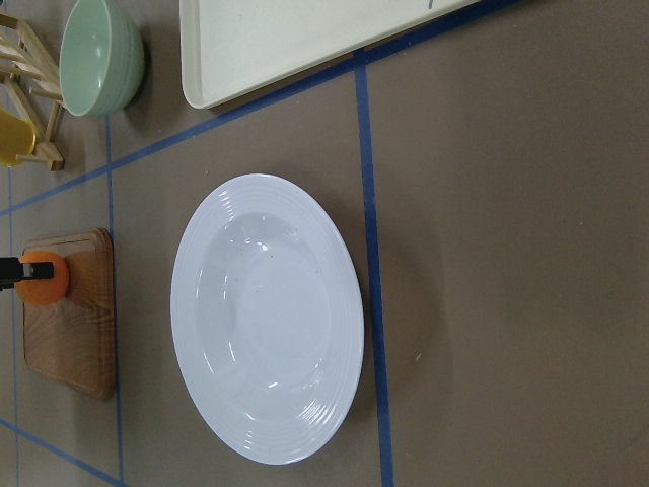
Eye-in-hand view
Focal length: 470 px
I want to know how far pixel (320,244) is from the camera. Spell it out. Three hundred twenty-two millimetres.
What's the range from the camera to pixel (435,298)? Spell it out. Three hundred millimetres.
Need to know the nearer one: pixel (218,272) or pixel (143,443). Pixel (218,272).
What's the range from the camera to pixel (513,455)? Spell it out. Two hundred sixty-eight millimetres.
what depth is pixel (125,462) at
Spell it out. Five hundred seventy-four millimetres.
